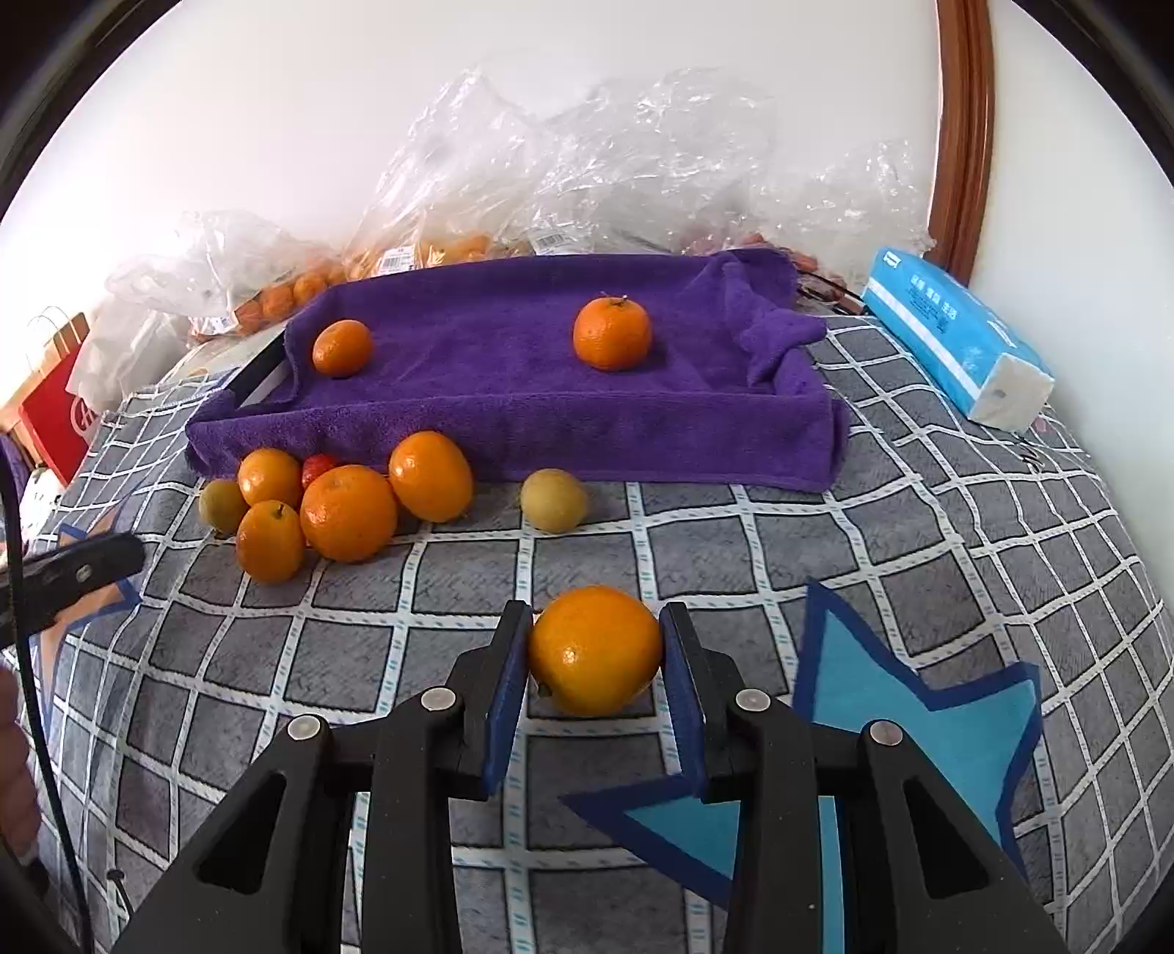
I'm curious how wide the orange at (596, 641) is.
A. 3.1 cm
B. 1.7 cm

A

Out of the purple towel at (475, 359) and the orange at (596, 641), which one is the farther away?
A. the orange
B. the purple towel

B

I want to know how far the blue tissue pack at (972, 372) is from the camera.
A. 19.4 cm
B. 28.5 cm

A

